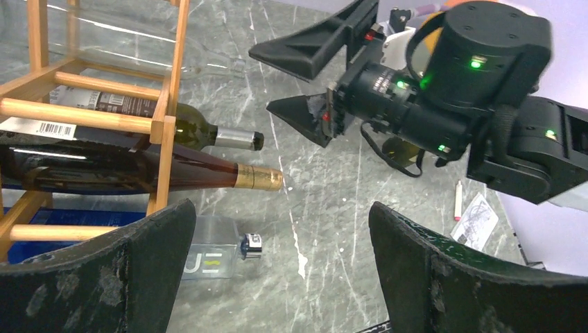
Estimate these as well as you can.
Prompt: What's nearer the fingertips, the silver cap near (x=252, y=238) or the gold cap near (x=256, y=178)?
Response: the gold cap

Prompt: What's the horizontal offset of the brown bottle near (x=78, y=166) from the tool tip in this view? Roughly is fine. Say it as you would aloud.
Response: left nineteen centimetres

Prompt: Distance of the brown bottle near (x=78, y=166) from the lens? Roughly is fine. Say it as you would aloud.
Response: twenty-seven centimetres

